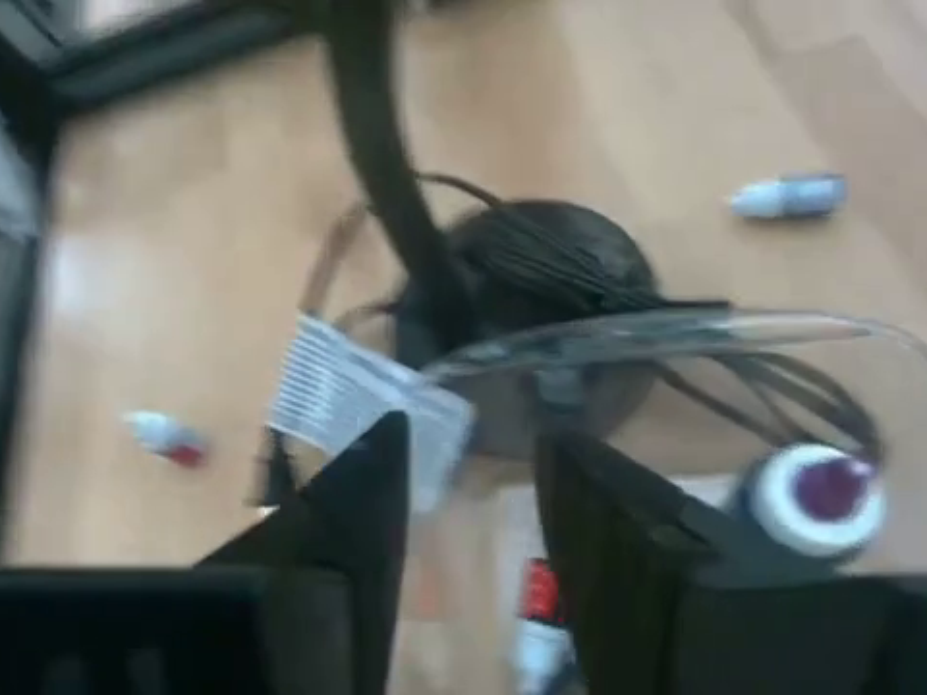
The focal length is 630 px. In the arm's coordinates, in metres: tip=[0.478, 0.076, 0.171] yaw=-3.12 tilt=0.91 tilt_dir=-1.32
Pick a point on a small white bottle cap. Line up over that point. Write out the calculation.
Small white bottle cap: at (815, 499)
Spot straight below the gripper: (558, 599)
Error right in the image ≈ 0.075 m
Error up in the image ≈ 0.008 m
Image right, in the arm's axes = (cos(yaw), sin(yaw)) = (cos(-3.12), sin(-3.12)) = (-1.000, -0.022)
Image up, in the arm's axes = (-sin(yaw), cos(yaw)) = (0.022, -1.000)
Move = error right × image right + error up × image up = 0.075 × (-1.000, -0.022) + 0.008 × (0.022, -1.000) = (-0.075, -0.010) m
Target = tip + move = (0.478, 0.076) + (-0.075, -0.010) = (0.403, 0.066) m
Distance to move = √((-0.075)² + (-0.010)²) = 0.076 m
Lined up already (within 0.02 m)? 0.076 ≥ 0.02, so no
